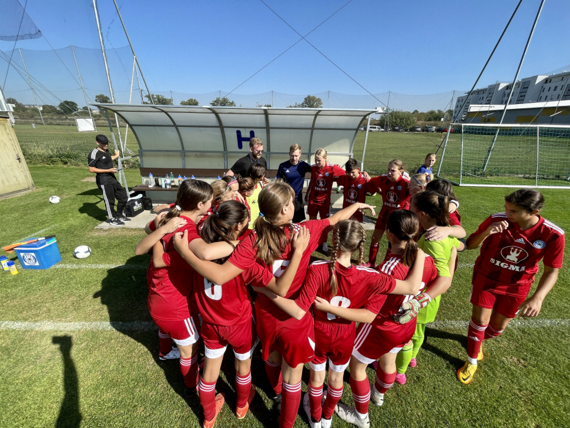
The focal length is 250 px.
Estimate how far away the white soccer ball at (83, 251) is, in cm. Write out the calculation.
Endpoints: (73, 251), (91, 251)
True size ≈ 31.9 cm
Size in the image = 91 − 73 = 18 px
Distance = focal length × true size ÷ size in the image = 250 × 31.9 ÷ 18 = 443.1 cm
